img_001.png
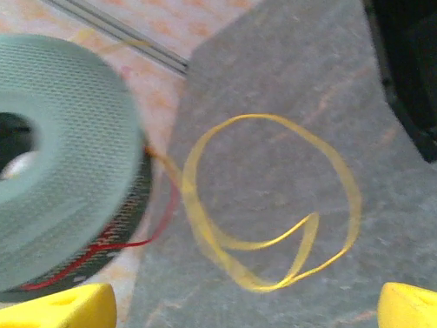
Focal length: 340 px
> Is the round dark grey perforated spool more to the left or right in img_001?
left
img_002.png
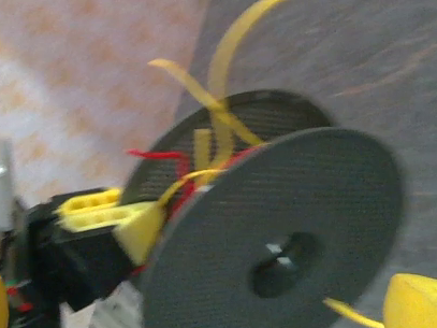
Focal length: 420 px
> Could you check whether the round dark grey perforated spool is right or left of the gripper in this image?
right
